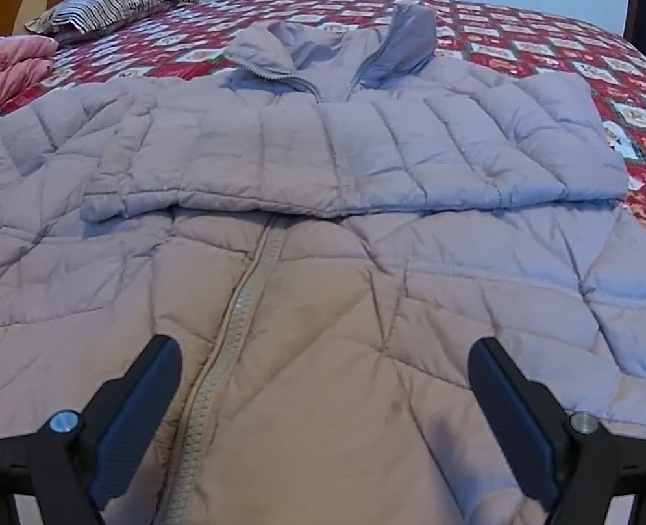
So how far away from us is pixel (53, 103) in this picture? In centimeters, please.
~32.8 centimeters
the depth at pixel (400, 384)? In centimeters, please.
~15.5 centimeters
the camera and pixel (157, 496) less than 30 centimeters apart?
yes
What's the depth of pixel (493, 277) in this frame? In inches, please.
~7.6 inches
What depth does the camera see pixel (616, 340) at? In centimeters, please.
~16.0 centimeters
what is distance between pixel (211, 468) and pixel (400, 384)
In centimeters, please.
~8.0 centimeters
